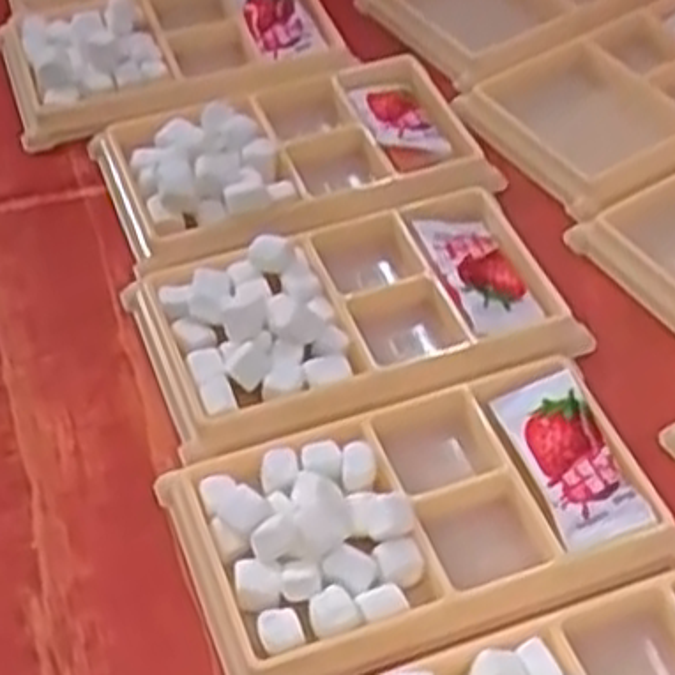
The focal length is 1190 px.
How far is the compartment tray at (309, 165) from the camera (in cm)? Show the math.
Edges: (112, 202), (459, 120)
True size ~ 13.2 cm
Size in the image = sqrt((459 - 112)**2 + (202 - 120)**2) = 357 px
Distance = focal length * true size / size in the image = 1190 * 13.2 / 357 = 44.0 cm
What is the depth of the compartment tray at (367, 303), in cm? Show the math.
Edges: (154, 371), (539, 265)
True size ~ 13.0 cm
Size in the image = sqrt((539 - 154)**2 + (371 - 265)**2) = 399 px
Distance = focal length * true size / size in the image = 1190 * 13.0 / 399 = 38.8 cm
